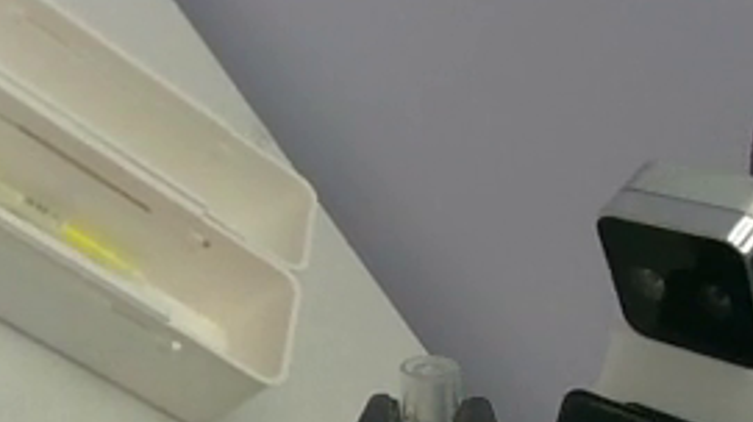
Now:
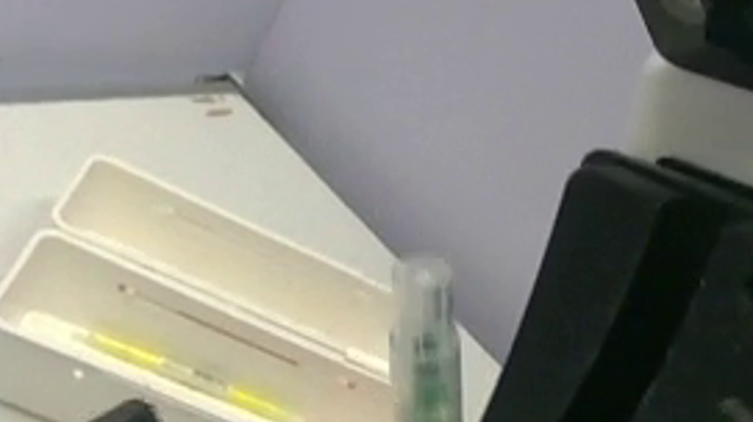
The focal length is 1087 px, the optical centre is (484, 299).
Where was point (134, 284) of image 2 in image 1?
out of view
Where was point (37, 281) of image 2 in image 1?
out of view
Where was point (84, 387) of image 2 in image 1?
out of view
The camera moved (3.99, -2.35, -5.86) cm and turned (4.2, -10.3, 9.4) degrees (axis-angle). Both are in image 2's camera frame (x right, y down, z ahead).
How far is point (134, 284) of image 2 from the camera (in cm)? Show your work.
Match in image 1: out of view, so can't triangulate
Depth by eye ~ 66.2 cm
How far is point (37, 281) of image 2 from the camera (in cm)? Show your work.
Match in image 1: out of view, so can't triangulate
Depth by eye ~ 64.7 cm
